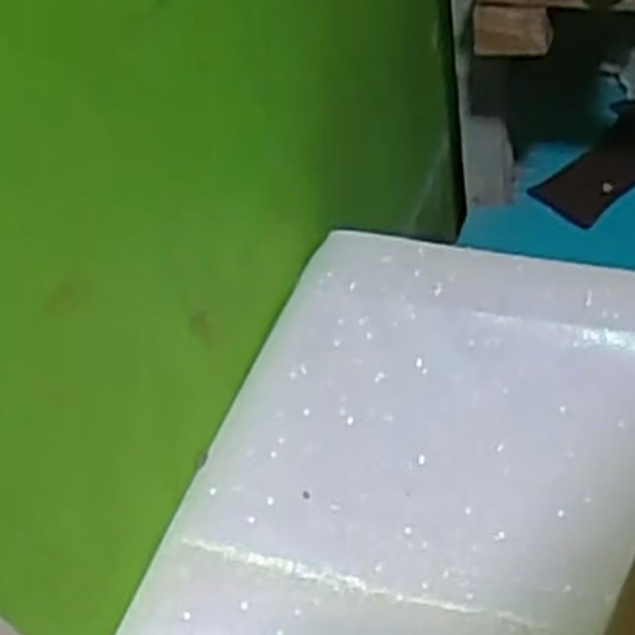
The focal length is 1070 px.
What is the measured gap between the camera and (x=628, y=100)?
98.3cm

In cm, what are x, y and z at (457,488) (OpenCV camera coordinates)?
(7.2, 8.8, 54.8)

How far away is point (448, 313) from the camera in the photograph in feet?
2.056

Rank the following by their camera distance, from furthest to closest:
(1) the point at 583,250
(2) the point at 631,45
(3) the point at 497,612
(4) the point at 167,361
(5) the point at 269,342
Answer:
(2) the point at 631,45 > (1) the point at 583,250 > (5) the point at 269,342 > (4) the point at 167,361 > (3) the point at 497,612

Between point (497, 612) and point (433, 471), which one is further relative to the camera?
point (433, 471)

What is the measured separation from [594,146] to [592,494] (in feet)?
1.566

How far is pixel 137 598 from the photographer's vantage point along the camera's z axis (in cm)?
53.2

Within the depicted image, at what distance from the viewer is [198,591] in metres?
0.528

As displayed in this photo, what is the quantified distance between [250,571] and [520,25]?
0.396 m

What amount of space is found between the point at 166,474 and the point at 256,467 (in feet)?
0.159

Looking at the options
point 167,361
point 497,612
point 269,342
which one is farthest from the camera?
point 269,342

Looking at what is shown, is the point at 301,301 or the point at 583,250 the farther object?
the point at 583,250

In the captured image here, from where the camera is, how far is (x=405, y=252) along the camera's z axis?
2.170 feet

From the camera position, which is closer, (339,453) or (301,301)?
(339,453)

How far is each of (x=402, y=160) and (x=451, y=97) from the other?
0.262ft

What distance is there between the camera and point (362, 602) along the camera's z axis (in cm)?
51.5

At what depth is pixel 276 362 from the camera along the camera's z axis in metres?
0.624

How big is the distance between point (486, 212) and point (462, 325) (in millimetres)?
301

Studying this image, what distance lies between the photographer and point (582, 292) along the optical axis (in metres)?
0.616

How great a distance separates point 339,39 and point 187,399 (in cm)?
34.8

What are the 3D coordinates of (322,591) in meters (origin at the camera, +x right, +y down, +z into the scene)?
(0.003, 0.132, 0.521)

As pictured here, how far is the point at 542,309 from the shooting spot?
2.009 ft

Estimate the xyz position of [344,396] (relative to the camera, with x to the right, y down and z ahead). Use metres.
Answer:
(0.016, 0.044, 0.603)
